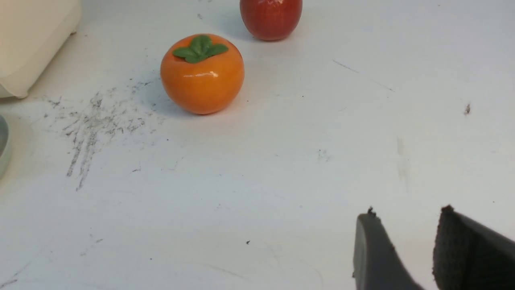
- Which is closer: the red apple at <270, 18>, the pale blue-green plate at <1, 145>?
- The pale blue-green plate is in front.
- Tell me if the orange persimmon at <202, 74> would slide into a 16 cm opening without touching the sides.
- Yes.
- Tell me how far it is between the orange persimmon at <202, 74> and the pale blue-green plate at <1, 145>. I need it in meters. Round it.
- Estimated: 0.21 m.
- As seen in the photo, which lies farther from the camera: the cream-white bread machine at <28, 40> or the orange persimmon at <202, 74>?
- The cream-white bread machine is the farther one.
